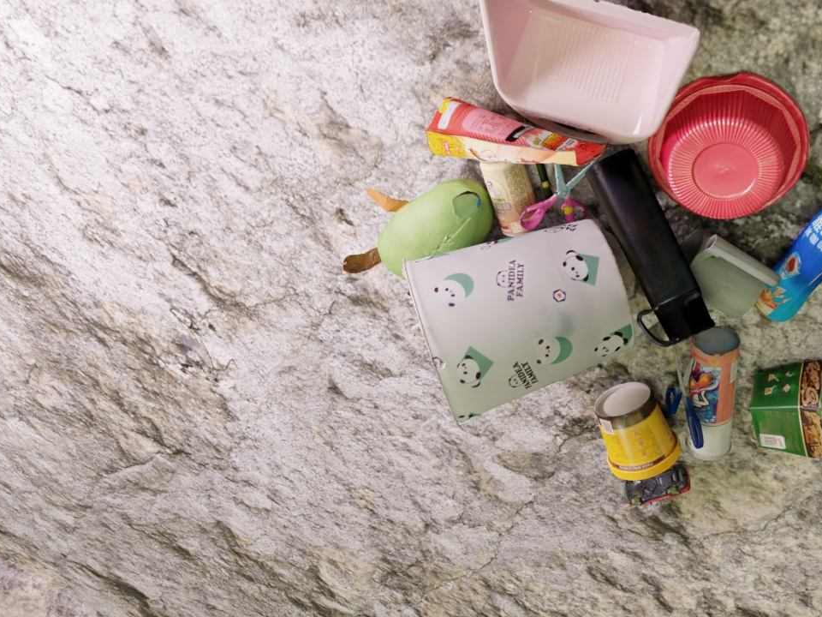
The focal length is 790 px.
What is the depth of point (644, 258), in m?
0.939
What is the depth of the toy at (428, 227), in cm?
110.5
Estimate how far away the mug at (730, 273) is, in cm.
101.6
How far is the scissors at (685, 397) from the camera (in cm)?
116.7
